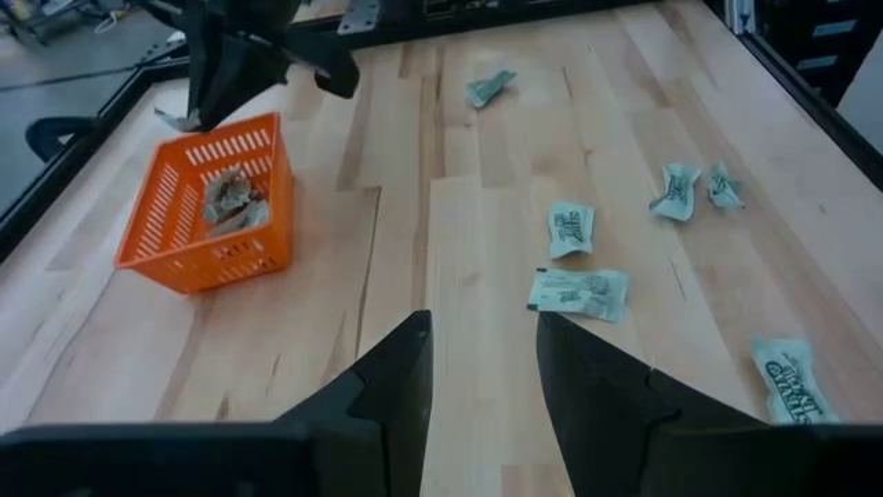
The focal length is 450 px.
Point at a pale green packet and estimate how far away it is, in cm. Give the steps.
Location: (581, 291)
Edge pixels: (532, 283), (625, 297)
Span in the image = sqrt((625 - 532)**2 + (297 - 283)**2) = 94 px
Actual span ~ 5.8 cm
Depth = focal length * actual span / span in the image = 450 * 5.8 / 94 = 27.8 cm
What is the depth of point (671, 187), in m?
0.33
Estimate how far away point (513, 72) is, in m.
0.47
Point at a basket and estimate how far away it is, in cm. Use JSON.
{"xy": [188, 261], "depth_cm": 30.9}
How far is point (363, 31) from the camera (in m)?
0.56
